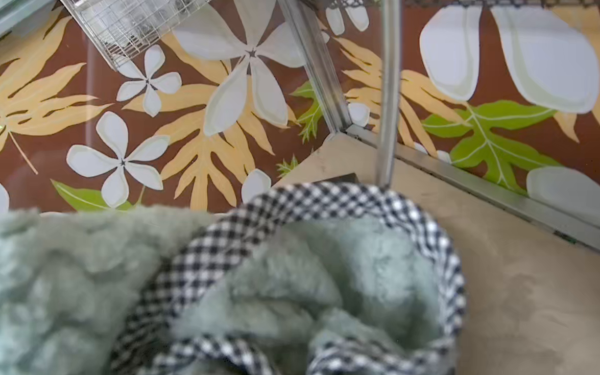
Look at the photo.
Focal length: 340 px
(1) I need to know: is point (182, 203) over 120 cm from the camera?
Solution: No.
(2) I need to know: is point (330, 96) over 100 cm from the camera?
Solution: No.
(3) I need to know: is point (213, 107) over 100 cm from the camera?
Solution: No.
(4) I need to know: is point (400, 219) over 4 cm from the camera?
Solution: Yes.
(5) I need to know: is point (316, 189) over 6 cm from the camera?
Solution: Yes.
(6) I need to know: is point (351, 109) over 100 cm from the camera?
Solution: No.
